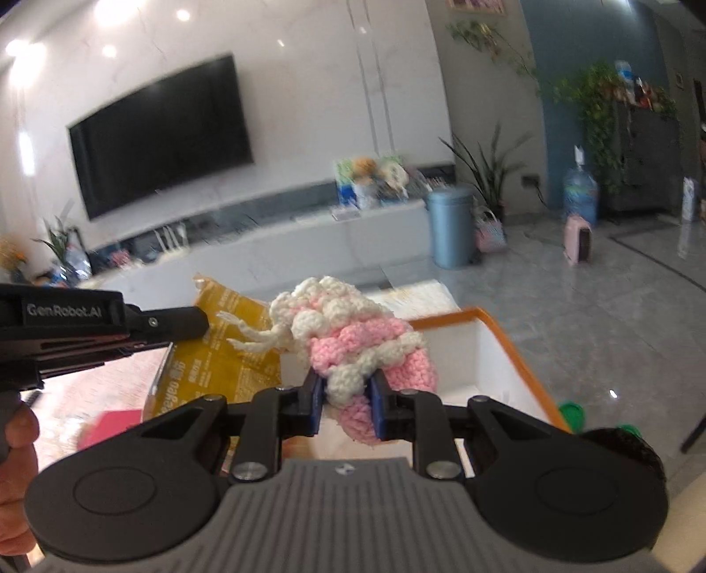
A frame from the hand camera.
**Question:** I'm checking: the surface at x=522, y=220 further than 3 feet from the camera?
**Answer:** yes

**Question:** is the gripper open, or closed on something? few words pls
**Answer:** closed on something

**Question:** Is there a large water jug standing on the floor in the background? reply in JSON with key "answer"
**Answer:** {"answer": "yes"}

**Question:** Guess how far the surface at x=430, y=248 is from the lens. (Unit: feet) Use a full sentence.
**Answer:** The surface at x=430, y=248 has a depth from the camera of 5.8 feet.

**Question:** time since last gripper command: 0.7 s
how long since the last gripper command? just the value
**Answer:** 0.7 s

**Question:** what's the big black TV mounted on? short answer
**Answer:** the pale marble-look wall

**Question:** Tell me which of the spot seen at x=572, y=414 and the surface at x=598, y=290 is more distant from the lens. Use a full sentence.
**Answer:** Depth comparison of the spot seen at x=572, y=414 and the surface at x=598, y=290: the farther is the surface at x=598, y=290.

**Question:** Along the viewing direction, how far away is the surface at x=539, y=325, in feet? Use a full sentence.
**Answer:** The camera's distance to the surface at x=539, y=325 comes out to 3.5 feet.

